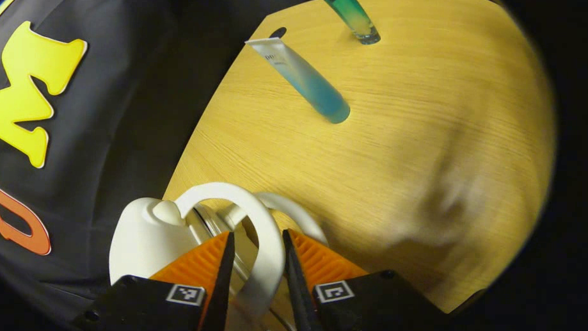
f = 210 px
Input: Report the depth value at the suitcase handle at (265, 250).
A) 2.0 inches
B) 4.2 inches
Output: B) 4.2 inches
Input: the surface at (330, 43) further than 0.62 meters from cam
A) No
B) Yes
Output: A) No
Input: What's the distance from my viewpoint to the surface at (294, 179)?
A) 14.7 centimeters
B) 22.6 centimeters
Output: B) 22.6 centimeters
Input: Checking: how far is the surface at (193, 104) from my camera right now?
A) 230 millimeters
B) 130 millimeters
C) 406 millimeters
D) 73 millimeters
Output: C) 406 millimeters
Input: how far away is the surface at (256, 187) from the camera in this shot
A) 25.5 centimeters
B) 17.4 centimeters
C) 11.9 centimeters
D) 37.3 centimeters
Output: A) 25.5 centimeters
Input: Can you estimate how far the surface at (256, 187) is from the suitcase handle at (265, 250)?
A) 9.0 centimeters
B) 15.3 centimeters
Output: B) 15.3 centimeters
